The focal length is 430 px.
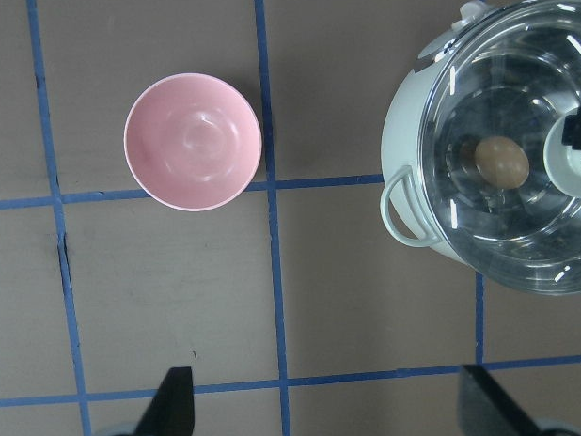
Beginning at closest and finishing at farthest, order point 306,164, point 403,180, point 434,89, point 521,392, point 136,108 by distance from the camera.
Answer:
point 434,89
point 403,180
point 136,108
point 306,164
point 521,392

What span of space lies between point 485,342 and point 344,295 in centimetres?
18.3

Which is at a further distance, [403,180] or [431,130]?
[403,180]

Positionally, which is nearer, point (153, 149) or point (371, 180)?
point (153, 149)

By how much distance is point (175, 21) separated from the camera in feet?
1.52

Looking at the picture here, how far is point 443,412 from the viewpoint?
1.754ft

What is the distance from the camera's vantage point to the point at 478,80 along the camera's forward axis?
1.430 feet

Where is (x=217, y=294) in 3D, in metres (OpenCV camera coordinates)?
(-0.085, 0.089, 0.505)

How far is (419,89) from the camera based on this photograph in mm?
383

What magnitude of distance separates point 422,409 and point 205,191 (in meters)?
0.37

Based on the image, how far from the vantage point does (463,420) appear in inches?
5.63

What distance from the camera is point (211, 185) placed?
0.47 meters

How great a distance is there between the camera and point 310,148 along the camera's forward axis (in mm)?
486

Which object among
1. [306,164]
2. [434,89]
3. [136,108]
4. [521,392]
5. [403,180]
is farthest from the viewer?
[521,392]

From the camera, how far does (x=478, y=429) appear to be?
13.1 centimetres

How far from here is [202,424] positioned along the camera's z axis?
52.6 cm

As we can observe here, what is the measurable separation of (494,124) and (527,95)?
44mm

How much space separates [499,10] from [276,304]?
14.36 inches

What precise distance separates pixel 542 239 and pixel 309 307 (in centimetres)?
25.8

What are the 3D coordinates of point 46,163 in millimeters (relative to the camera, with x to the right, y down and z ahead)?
(-268, -61, 478)

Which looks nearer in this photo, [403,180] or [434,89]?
[434,89]

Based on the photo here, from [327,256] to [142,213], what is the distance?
216mm

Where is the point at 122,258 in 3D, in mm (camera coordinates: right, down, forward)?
(-191, 47, 495)
